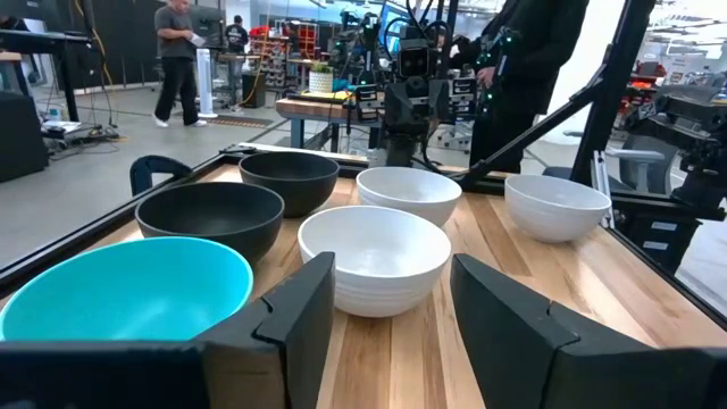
Operator: How far is the surface at (127, 125) to the surface at (116, 120)? No need to be exact.
Robot: 31 cm
Operator: How far is the surface at (77, 305) to the surface at (412, 100)? No need to be exact.
Robot: 48 cm
Operator: How far is the surface at (207, 252) to the surface at (408, 82)? No need to be exact.
Robot: 39 cm
